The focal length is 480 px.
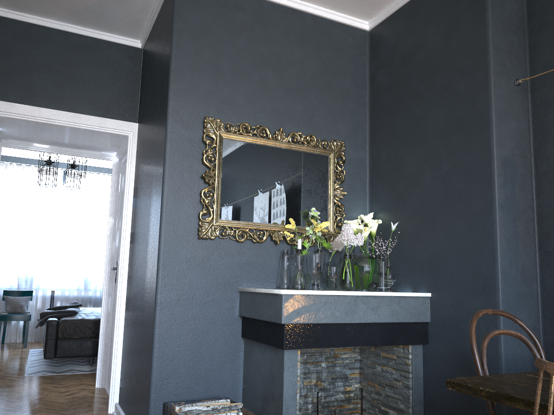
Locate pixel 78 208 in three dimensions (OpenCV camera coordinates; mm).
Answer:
(-3273, -113, 7919)

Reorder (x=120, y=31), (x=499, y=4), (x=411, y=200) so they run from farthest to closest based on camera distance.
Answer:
1. (x=120, y=31)
2. (x=411, y=200)
3. (x=499, y=4)

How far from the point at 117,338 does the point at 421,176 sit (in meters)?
2.54

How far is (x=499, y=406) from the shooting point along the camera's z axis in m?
2.38

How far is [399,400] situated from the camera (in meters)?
2.87

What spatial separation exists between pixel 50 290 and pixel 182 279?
18.9 feet

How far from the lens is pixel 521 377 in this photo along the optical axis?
1532mm

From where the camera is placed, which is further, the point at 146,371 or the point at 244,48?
the point at 244,48

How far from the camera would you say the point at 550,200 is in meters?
2.55

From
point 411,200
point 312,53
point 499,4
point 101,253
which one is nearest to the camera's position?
point 499,4

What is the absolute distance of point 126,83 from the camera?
3978 mm

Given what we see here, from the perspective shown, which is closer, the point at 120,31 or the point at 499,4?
the point at 499,4

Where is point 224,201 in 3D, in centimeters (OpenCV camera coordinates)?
(-33, -8, 299)

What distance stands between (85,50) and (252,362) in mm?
2805

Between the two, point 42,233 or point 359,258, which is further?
point 42,233

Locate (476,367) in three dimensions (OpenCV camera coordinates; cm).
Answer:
(75, 58, 181)

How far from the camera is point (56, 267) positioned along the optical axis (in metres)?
8.07

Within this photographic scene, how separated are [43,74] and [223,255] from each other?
2122 mm

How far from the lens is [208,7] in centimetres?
313

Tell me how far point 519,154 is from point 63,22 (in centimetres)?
344

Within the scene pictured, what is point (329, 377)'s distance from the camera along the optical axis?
10.3ft

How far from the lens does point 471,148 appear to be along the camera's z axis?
2.68 metres

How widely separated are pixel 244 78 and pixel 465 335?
207 cm
